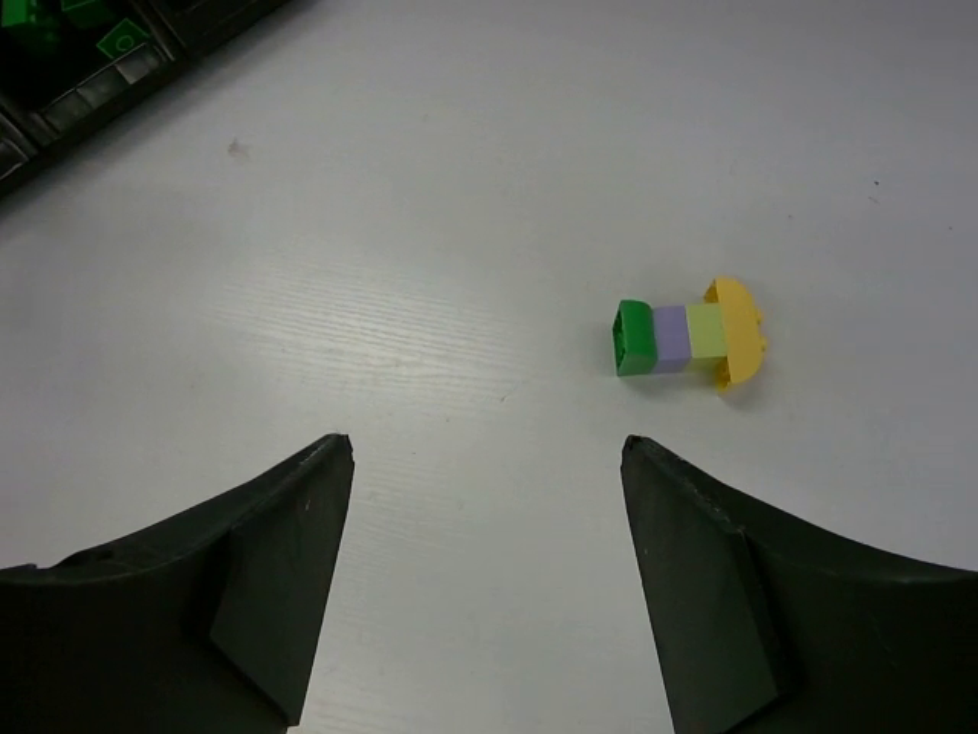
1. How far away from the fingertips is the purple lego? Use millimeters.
217
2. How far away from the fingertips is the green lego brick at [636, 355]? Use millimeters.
194
